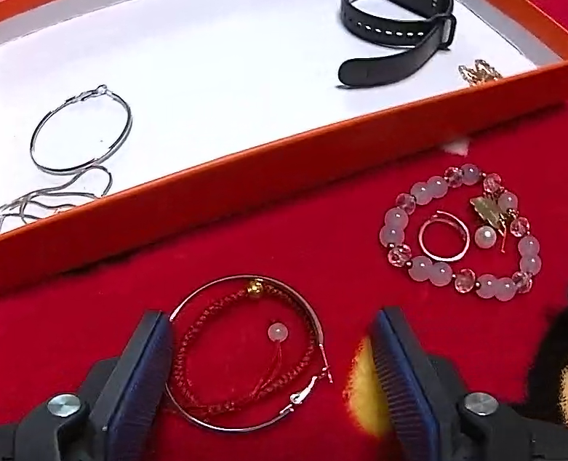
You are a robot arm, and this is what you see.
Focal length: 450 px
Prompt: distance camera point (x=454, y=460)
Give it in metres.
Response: 0.068

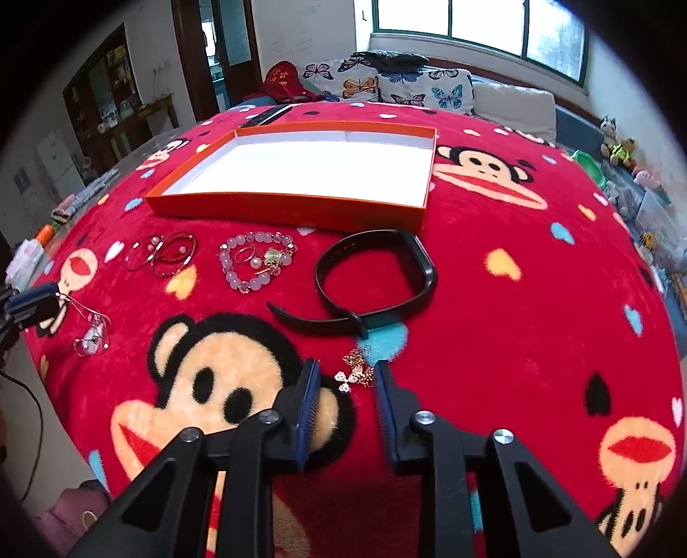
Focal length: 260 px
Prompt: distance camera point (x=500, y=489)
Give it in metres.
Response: 0.047

